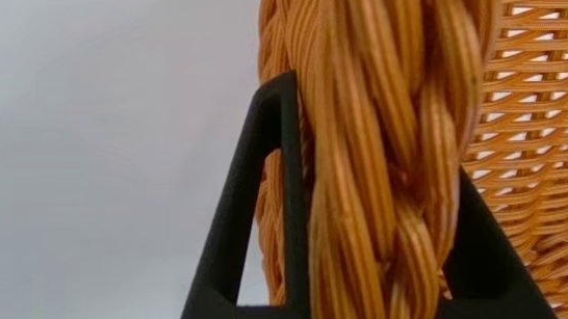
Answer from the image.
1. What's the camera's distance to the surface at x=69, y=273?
27 cm
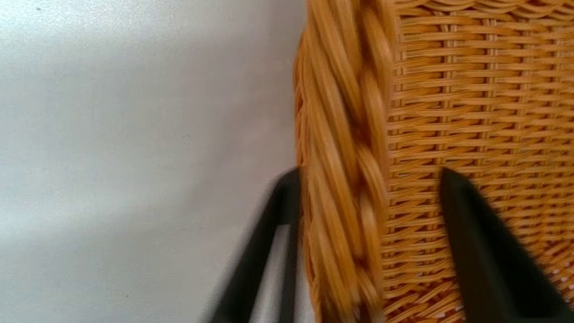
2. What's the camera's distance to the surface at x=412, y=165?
17 cm
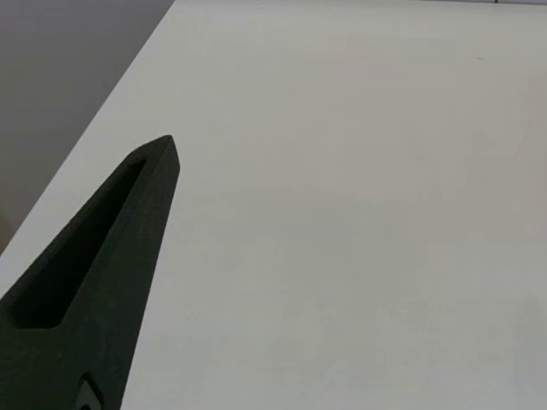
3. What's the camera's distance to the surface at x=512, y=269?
36 cm
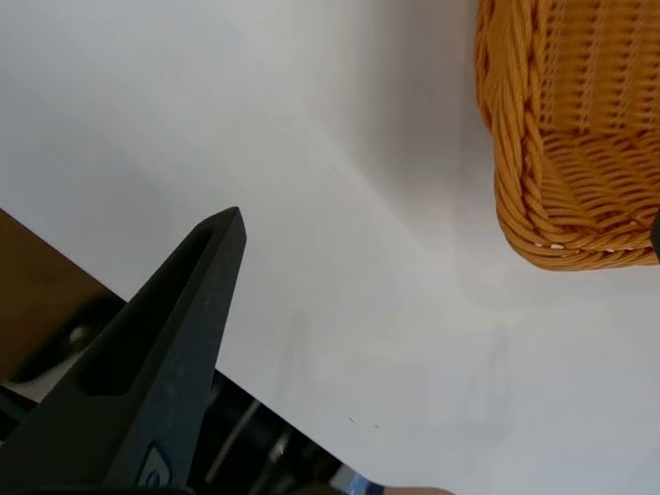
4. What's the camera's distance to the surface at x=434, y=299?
28 cm
